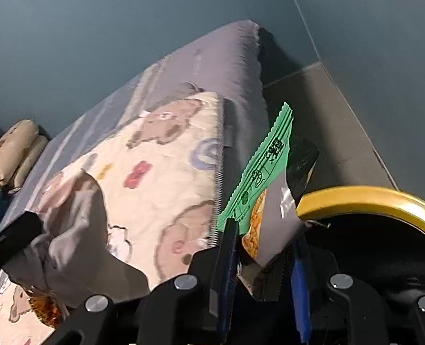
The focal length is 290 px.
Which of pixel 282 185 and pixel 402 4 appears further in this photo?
pixel 402 4

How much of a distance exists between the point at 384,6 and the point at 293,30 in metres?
1.325

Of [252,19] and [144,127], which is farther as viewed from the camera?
[252,19]

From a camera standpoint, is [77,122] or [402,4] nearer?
[402,4]

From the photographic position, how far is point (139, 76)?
1703 millimetres

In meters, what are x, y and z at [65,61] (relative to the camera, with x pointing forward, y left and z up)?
(1.745, 1.057, 0.730)

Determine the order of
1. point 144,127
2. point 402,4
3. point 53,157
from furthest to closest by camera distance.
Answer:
point 53,157 > point 144,127 > point 402,4

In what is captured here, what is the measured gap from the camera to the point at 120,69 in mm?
1774

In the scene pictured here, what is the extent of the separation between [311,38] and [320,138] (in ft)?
2.421

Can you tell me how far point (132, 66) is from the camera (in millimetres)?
1755

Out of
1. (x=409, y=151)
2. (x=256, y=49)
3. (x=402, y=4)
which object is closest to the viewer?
(x=402, y=4)

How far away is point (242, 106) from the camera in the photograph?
76.8cm

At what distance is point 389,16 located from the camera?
1.105 feet

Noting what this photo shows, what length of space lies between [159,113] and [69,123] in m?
1.630

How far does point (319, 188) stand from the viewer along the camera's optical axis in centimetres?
101.7

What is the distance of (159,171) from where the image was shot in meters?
0.594

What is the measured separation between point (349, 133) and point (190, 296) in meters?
1.176

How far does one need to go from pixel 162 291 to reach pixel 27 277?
140 mm

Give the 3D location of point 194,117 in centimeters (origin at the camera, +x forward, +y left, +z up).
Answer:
(68.2, 4.3, 12.9)

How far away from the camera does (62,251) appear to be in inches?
6.52

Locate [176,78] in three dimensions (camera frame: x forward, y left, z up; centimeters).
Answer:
(118.0, 16.0, 39.0)

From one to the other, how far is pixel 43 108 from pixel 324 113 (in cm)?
202.8

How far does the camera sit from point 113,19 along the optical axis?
5.073 ft
